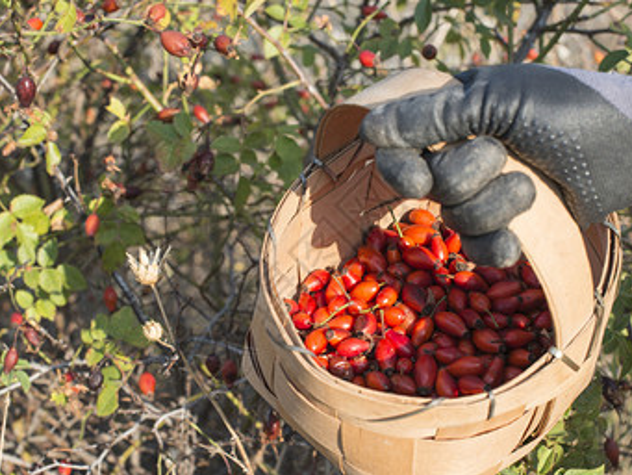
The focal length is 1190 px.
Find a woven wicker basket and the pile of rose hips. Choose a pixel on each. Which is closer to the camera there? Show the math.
Woven wicker basket: pixel (417, 427), depth ≈ 62.6 cm
Pile of rose hips: pixel (421, 314), depth ≈ 81.3 cm
Compare the depths: 62.6 < 81.3
Closer: woven wicker basket
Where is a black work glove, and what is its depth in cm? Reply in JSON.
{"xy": [521, 128], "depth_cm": 63.2}
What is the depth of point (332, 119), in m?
0.725
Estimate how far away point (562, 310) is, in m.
0.630
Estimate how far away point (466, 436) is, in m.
0.642
